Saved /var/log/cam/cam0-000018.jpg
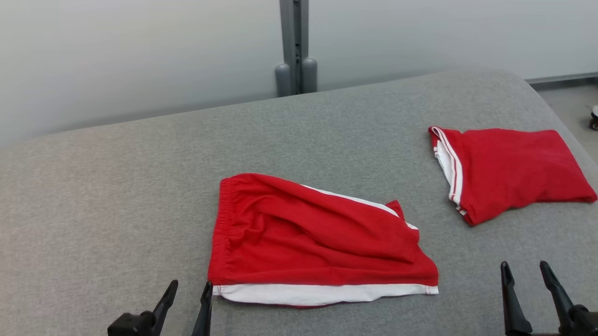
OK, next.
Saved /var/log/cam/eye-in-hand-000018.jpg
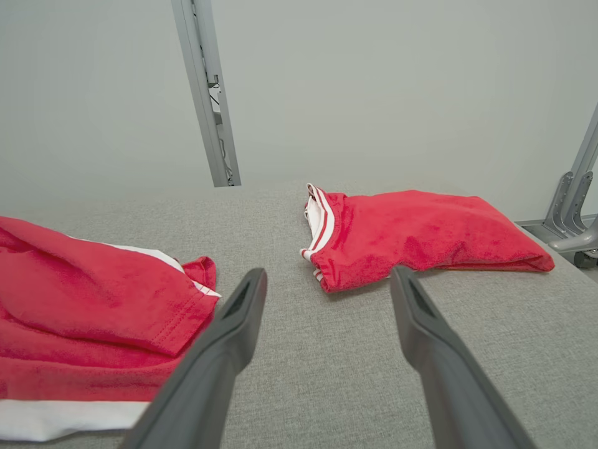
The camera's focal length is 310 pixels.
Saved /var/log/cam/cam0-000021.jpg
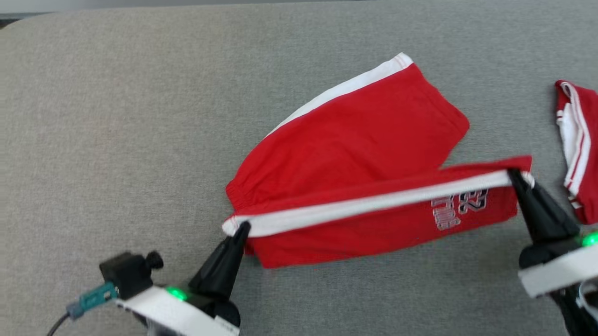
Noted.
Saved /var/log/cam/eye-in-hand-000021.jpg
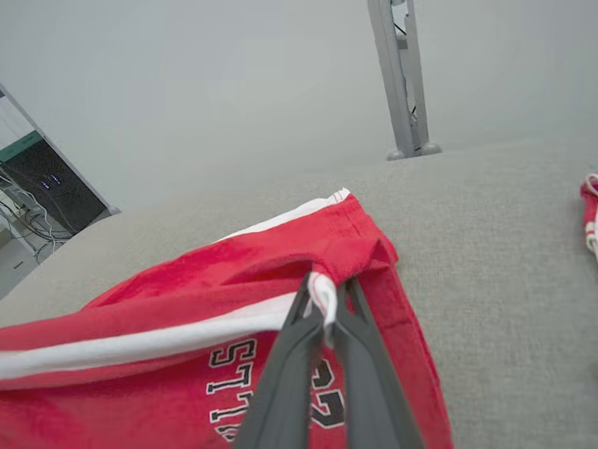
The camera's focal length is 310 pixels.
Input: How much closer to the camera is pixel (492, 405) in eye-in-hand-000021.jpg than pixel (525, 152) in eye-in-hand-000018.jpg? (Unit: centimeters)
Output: 70.0 cm
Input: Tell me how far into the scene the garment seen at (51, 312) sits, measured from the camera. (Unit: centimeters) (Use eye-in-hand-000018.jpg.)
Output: 21.1 cm
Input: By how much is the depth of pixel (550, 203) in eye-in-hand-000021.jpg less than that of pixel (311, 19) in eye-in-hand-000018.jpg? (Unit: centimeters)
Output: 45.0 cm
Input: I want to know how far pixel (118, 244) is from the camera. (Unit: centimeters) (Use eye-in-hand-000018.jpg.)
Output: 34.3 cm
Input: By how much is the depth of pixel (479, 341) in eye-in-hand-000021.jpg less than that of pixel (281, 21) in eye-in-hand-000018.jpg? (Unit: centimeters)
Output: 51.0 cm
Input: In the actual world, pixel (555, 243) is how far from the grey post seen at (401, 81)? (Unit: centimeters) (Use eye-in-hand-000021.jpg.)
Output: 48.4 cm
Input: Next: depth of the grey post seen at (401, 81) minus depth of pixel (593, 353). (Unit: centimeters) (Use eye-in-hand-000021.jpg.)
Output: 45.2 cm
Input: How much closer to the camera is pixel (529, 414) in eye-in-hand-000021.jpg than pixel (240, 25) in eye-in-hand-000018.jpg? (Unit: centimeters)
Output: 54.5 cm
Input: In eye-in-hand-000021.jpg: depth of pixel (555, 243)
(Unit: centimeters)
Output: 19.7 cm
